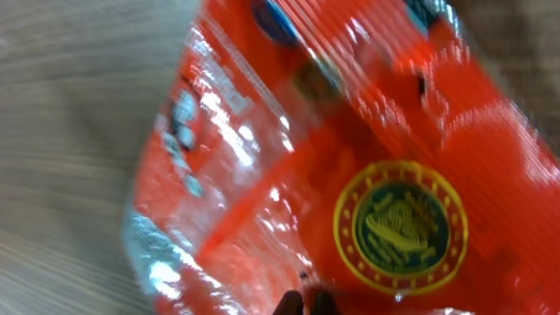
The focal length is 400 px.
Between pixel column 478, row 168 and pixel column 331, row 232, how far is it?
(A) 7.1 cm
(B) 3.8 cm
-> B
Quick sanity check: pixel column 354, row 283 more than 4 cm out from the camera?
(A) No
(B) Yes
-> B
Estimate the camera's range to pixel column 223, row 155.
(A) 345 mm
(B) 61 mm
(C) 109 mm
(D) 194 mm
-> C
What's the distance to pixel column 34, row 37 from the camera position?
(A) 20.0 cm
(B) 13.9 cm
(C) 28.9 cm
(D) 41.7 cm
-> A
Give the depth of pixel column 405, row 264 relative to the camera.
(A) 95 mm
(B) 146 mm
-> A
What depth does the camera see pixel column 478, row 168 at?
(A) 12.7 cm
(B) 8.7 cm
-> B
